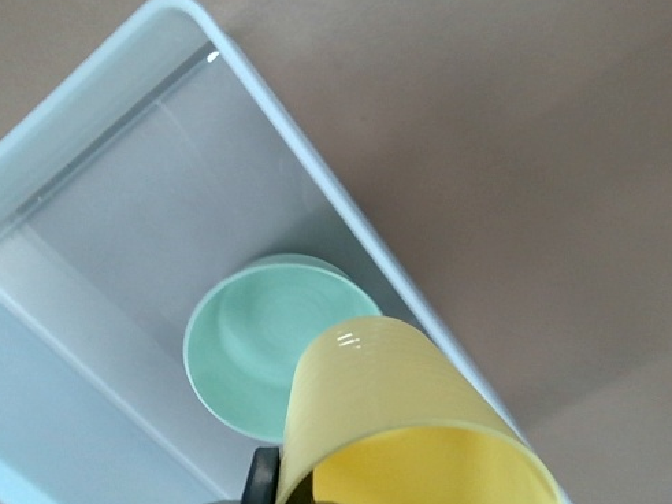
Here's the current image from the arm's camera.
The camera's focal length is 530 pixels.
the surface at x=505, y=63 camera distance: 29 centimetres
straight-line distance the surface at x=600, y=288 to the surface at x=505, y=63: 16 centimetres
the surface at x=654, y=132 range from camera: 31 centimetres
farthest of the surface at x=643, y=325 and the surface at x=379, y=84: the surface at x=643, y=325
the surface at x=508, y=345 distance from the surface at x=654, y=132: 15 centimetres
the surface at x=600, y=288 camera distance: 35 centimetres
